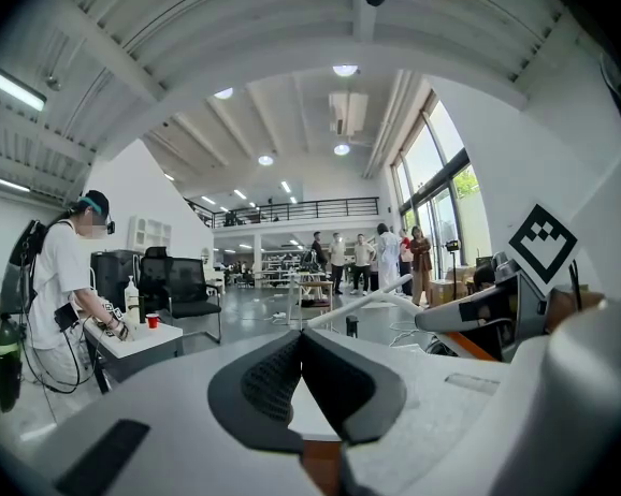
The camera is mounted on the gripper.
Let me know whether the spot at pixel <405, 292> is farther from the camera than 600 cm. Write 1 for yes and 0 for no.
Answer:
0
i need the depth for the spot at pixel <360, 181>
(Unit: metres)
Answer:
Roughly 6.247 m.
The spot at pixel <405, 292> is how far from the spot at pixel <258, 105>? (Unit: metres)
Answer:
Roughly 6.913 m.
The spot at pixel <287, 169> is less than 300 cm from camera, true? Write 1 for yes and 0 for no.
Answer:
0
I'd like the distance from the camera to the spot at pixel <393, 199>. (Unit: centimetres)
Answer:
Roughly 520.0 cm.
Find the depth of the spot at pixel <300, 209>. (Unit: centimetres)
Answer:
Roughly 636.5 cm.
